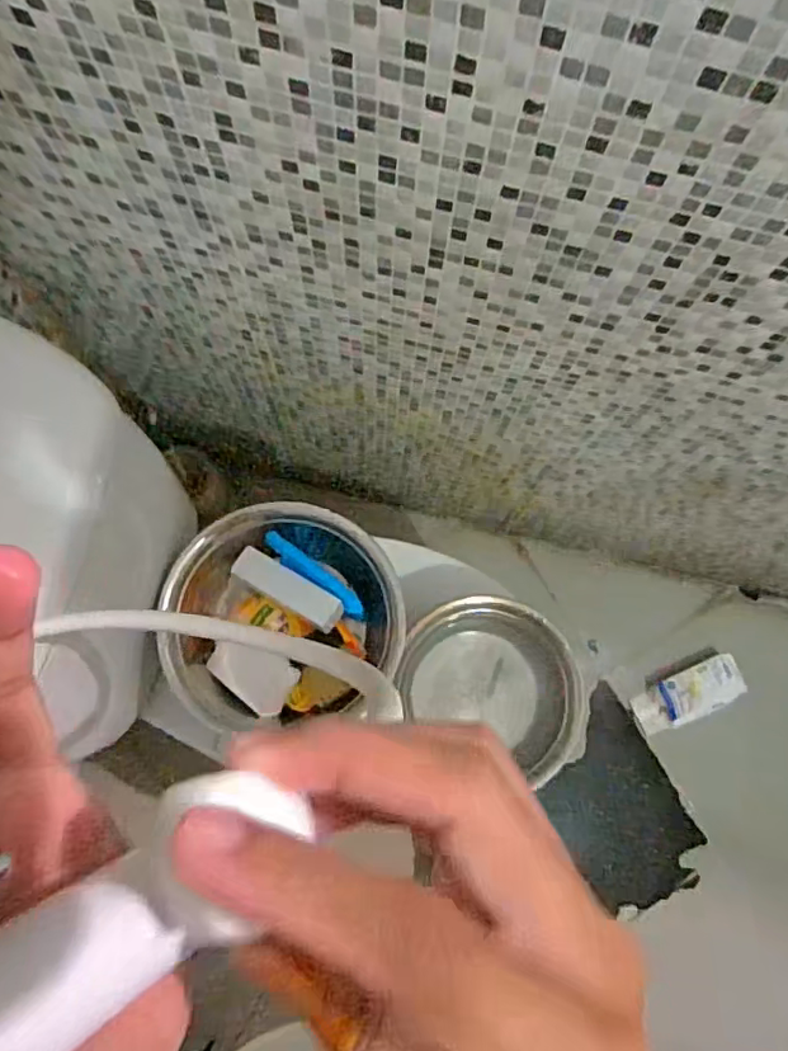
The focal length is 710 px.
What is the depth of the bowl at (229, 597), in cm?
85.1
